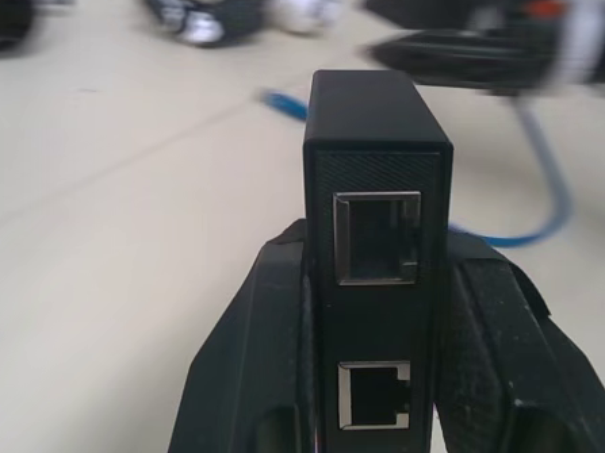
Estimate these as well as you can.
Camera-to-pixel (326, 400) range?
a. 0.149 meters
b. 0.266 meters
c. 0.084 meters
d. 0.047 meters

c

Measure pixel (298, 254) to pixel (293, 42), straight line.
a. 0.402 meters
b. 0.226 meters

a

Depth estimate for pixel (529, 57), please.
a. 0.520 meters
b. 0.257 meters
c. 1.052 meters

b

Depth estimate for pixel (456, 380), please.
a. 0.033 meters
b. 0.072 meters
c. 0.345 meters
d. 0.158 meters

b

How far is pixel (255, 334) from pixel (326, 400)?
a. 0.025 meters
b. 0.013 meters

a

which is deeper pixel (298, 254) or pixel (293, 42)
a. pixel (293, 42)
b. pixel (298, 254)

a

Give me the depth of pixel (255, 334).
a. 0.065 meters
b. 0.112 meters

a

